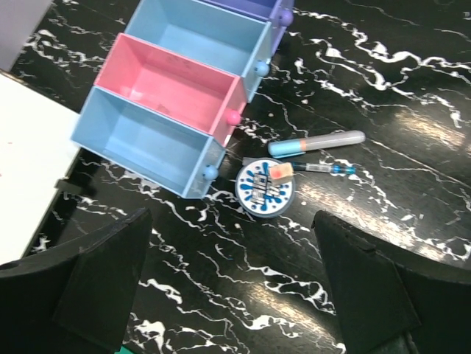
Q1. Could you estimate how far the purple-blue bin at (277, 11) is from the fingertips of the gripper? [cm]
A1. 28.6 centimetres.

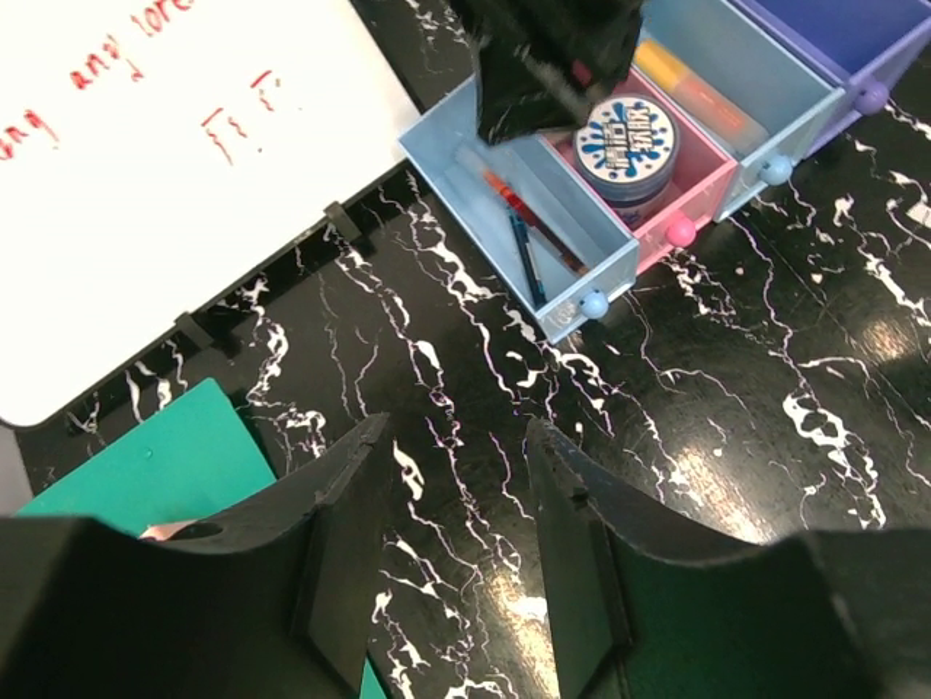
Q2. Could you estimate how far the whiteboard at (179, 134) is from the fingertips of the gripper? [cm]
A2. 36.1 centimetres.

